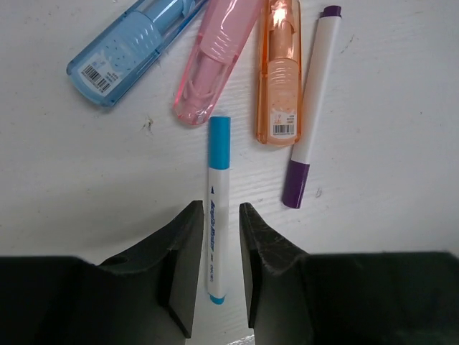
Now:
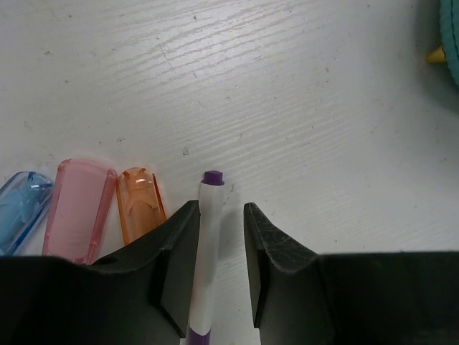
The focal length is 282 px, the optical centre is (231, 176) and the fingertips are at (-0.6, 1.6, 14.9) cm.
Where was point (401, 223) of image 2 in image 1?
out of view
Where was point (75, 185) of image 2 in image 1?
out of view
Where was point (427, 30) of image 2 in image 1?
out of view
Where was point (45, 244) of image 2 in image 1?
[197, 43]
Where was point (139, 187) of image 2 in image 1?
[286, 7]
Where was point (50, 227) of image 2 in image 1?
[206, 26]
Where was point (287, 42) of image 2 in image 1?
out of view
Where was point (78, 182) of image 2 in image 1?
out of view
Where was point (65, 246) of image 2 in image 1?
[217, 44]
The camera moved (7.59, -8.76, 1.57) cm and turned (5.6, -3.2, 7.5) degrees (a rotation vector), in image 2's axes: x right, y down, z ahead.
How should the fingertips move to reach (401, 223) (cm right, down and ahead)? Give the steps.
In image 1: out of view, so can't triangulate
Depth ≈ 18.8 cm
Right of the camera ≈ 11.5 cm
Down from the camera ≈ 3.2 cm
From the fingertips = (right, down, depth) − fingertips = (11.5, 3.2, 18.8) − (-0.6, 1.6, 14.9) = (12.1, 1.6, 3.9) cm
Would closing now pinch that exact spot? no
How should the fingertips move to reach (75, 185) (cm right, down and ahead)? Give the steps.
In image 1: out of view, so can't triangulate
Depth ≈ 13.6 cm
Right of the camera = (x − centre x) × depth ÷ focal length = (75 − 231) × 13.6 ÷ 282 = -7.5 cm
Down from the camera = (y − centre y) × depth ÷ focal length = (185 − 176) × 13.6 ÷ 282 = 0.4 cm
From the fingertips = (right, down, depth) − fingertips = (-7.5, 0.4, 13.6) − (-0.6, 1.6, 14.9) = (-6.9, -1.2, -1.3) cm
Would closing now pinch that exact spot? no
